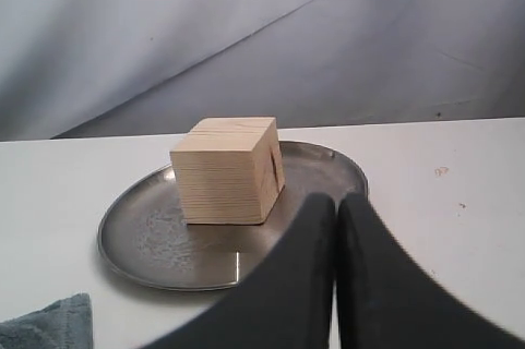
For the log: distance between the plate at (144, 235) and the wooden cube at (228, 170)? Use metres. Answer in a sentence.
As the crow flies, the plate to the wooden cube is 0.106 m.

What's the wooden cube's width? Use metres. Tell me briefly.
The breadth of the wooden cube is about 0.112 m.

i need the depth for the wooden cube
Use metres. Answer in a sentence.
The distance between the lens and the wooden cube is 0.491 m.

